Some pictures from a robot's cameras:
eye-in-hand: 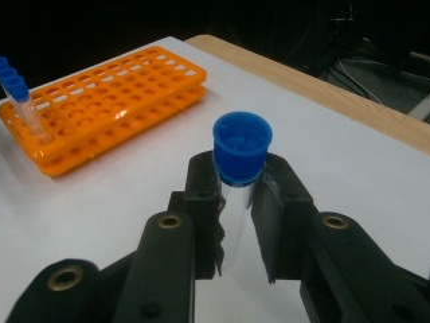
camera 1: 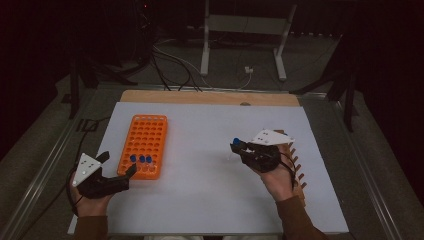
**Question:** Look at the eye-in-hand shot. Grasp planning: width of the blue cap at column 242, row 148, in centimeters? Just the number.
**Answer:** 1.4

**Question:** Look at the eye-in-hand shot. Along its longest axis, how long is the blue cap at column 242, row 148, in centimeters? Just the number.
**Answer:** 2.1

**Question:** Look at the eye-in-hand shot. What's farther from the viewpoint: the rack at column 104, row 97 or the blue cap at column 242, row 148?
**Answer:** rack

